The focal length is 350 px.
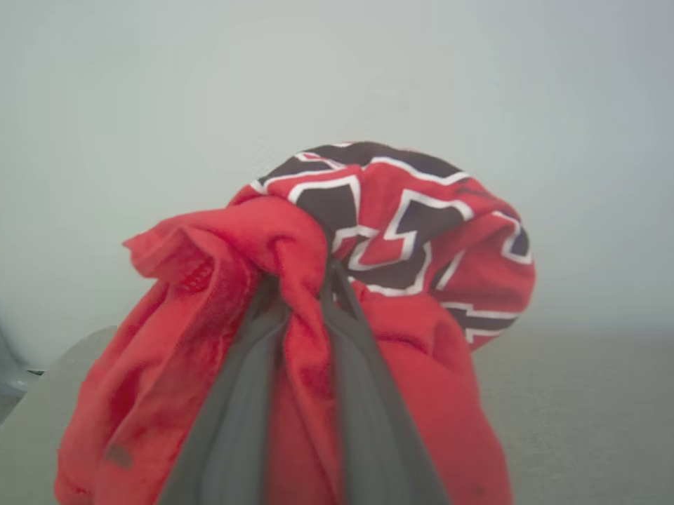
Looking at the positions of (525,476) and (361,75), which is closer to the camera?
(525,476)

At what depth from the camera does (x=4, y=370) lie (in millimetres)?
598

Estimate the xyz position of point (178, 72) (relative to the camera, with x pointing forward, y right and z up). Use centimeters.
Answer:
(43.1, -20.9, 23.8)

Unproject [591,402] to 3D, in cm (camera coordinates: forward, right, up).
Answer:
(35.5, 25.7, -15.2)

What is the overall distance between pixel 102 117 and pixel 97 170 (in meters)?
0.09

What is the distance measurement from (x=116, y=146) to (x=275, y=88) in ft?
0.84

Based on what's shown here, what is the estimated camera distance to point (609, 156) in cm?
46.9

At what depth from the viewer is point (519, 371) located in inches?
15.36

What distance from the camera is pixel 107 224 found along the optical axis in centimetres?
54.2

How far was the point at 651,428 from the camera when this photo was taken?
13.04 inches

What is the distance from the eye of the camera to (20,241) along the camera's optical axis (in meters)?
0.56

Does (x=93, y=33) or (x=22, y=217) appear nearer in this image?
(x=93, y=33)

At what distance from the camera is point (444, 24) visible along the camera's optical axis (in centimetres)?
39.9

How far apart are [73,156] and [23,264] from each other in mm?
248

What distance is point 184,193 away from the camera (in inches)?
20.18

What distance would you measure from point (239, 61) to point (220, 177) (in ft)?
0.53

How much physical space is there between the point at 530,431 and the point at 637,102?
0.43m

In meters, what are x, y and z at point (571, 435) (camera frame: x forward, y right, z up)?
(0.319, 0.213, -0.166)

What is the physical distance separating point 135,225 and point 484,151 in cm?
54.2

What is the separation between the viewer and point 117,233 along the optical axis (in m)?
0.55

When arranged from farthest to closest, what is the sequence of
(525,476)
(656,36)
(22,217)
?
1. (22,217)
2. (656,36)
3. (525,476)

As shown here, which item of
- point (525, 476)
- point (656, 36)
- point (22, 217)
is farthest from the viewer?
point (22, 217)
